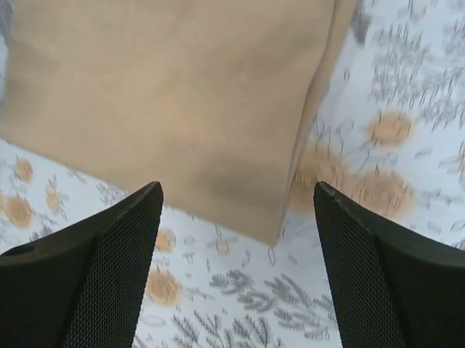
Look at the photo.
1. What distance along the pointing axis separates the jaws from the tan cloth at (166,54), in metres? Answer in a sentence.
The gripper's remaining advance to be level with the tan cloth at (166,54) is 0.112 metres.
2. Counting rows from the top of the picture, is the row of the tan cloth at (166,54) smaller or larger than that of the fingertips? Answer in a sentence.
The row number is smaller for the tan cloth at (166,54).
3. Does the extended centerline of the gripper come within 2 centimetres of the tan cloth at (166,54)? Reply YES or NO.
NO
